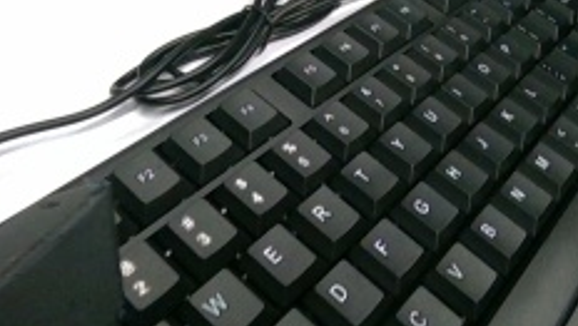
When you look at this picture and think about how far things are from the camera, which would you say is nearer, point (x=215, y=55) or point (x=330, y=128)?

Weighing point (x=215, y=55) against point (x=330, y=128) for camera distance, the nearer is point (x=330, y=128).

For this image, is the keyboard located at (x=382, y=197) less than 100 mm away from the camera?

No.

Give me the range from the camera to point (x=340, y=128). Measure in millimeters.

Measured from the camera, point (x=340, y=128) is 169 mm away.

What depth would a depth sensor at the camera report for point (x=53, y=175) (millimeters)?

Seen from the camera, point (x=53, y=175) lies at a depth of 169 mm.

Along the viewing direction, how far away is point (x=247, y=200) (millimeters)?

Judging by eye, point (x=247, y=200) is 147 mm from the camera.

How far is point (x=120, y=165) from me, looking through this camera (millimeters)?

Measured from the camera, point (x=120, y=165) is 153 mm away.

